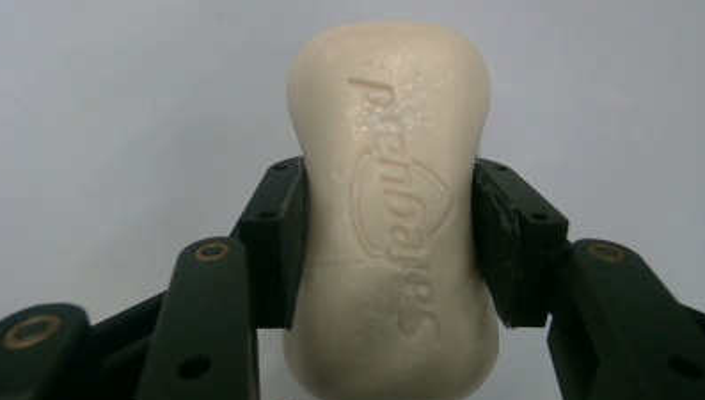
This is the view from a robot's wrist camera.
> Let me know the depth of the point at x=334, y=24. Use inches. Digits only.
6.9
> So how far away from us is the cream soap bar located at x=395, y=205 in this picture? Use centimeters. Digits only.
8.6
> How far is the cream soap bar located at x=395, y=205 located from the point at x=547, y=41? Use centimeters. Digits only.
14.4
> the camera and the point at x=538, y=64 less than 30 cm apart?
yes
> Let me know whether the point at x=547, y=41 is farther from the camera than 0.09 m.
yes
